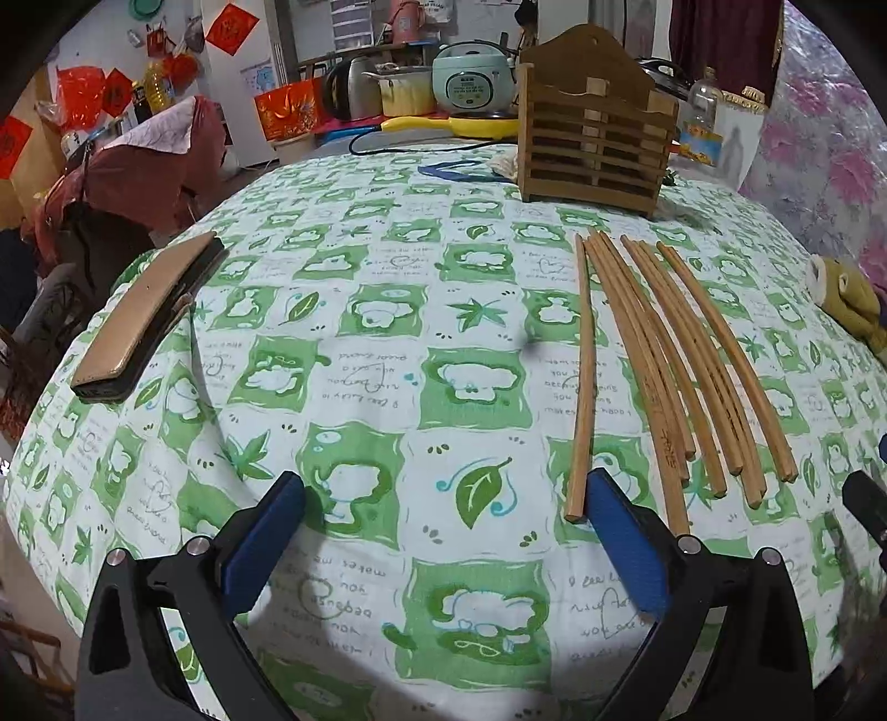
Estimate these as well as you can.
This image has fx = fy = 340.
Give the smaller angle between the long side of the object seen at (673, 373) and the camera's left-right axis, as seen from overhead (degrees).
80
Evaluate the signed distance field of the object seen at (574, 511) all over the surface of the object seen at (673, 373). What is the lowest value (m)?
0.011
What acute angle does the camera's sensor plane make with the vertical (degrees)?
47
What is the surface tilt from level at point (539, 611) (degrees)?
0
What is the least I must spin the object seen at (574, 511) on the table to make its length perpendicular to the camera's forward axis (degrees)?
76
